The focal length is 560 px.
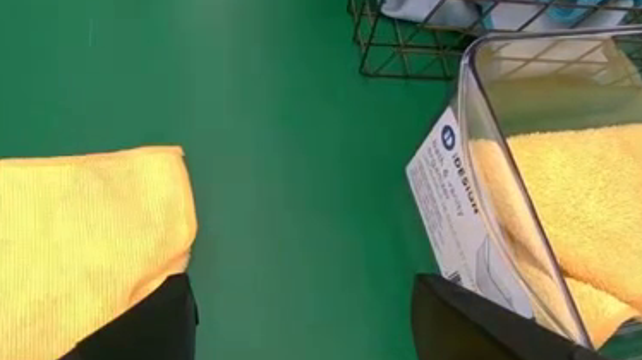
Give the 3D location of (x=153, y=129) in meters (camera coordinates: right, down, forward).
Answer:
(-0.098, -0.030, 0.316)

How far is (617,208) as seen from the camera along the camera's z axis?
31.7cm

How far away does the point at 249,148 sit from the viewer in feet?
1.077

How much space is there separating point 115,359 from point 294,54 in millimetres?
319

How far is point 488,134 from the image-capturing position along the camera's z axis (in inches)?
9.91

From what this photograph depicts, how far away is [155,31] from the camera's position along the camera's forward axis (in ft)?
1.135

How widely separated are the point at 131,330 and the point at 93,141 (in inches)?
9.95

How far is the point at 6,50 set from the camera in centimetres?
31.2

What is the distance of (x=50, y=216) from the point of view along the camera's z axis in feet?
0.876

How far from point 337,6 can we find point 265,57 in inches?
2.82

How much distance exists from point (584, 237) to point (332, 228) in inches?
5.13

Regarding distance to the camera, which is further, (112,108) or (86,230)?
(112,108)

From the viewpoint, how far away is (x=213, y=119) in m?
0.330

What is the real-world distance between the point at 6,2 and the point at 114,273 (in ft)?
0.627

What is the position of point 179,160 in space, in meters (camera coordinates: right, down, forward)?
(-0.078, -0.011, 0.300)

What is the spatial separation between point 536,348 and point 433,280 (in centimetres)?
2.9

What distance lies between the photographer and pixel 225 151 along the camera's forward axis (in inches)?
12.71

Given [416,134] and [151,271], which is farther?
[416,134]

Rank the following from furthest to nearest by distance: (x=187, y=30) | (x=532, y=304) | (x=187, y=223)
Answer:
(x=187, y=30) → (x=187, y=223) → (x=532, y=304)

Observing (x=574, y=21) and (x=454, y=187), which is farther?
(x=574, y=21)

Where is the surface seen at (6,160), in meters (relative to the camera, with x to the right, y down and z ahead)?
(-0.167, -0.011, 0.276)

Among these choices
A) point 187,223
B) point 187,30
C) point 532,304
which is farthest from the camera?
point 187,30

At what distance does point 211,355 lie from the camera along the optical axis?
27.1 centimetres
